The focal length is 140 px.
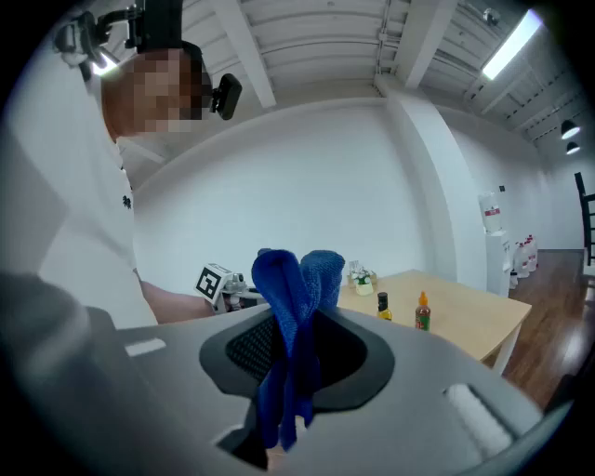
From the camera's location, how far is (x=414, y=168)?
1068 millimetres

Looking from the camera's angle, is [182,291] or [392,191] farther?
[182,291]

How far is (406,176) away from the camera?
1079mm

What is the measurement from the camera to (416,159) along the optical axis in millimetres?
1016

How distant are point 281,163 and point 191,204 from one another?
3.609 ft

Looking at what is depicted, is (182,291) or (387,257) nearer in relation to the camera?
(387,257)

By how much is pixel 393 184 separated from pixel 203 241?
1949 mm

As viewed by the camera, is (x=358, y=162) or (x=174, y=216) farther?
(x=174, y=216)

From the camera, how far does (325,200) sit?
3.826 feet

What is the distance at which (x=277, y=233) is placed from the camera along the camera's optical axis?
1205 millimetres

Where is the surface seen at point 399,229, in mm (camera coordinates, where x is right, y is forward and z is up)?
(880, 1076, 61)

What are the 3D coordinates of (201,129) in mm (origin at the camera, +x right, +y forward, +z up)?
(-1271, 1347, 1391)

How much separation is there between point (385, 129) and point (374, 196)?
80.4 cm

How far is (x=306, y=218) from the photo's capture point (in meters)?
1.180

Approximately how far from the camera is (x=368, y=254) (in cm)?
110.1

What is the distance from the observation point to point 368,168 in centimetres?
112.9

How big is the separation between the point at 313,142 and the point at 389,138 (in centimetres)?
78.6
